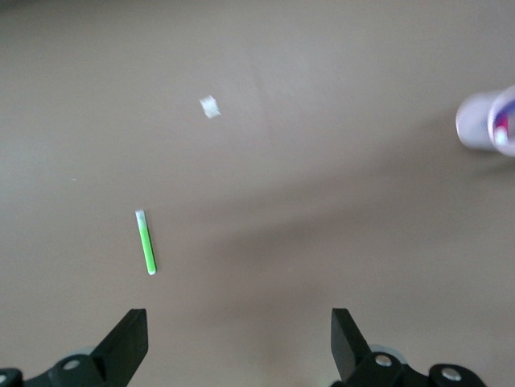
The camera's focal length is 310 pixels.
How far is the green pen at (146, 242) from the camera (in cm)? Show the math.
Real span ≈ 13.5 cm
Edge pixels: (139, 210), (153, 274)
Span in the image = sqrt((153 - 139)^2 + (274 - 210)^2) = 66 px
Distance from the camera = focal length * real span / span in the image = 310 * 13.5 / 66 = 63.4 cm
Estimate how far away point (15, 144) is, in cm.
59.7
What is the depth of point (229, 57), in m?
0.543
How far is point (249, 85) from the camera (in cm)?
55.2
